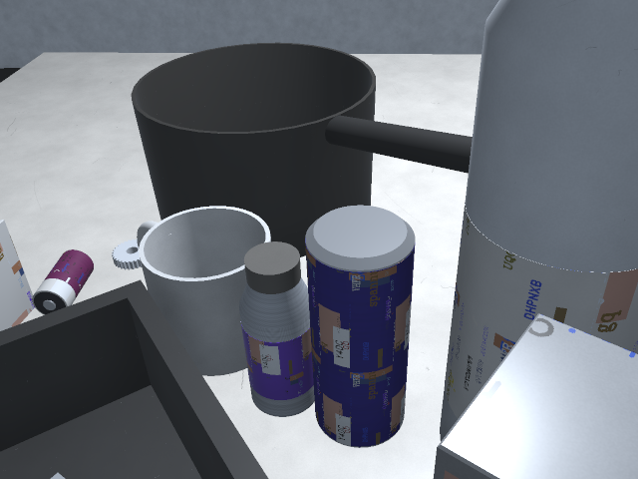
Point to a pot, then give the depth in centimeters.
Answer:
[275,160], 45.5 centimeters

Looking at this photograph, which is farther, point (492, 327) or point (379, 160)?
point (379, 160)

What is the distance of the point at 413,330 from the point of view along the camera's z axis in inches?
17.24

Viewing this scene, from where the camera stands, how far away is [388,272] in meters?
0.288

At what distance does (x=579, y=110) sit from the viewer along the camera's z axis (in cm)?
20.6

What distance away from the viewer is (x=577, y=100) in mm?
204

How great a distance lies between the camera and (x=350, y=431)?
349 mm

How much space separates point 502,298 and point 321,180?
24.1 cm

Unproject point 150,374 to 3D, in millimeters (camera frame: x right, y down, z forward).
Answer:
(-104, 83, 388)

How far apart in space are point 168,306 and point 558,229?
0.239 m

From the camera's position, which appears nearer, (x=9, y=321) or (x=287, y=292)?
(x=287, y=292)

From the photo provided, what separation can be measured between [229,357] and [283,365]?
0.060 m

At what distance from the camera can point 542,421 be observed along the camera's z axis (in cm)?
17.6

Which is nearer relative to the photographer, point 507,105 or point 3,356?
point 507,105

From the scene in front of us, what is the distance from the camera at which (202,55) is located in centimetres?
59.0

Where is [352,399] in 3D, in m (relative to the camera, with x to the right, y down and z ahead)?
(0.018, 0.084, 0.334)

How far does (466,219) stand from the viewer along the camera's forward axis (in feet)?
0.905

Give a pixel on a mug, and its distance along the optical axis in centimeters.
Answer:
[202, 299], 37.3 centimeters

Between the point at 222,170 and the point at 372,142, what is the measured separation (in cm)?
11.2
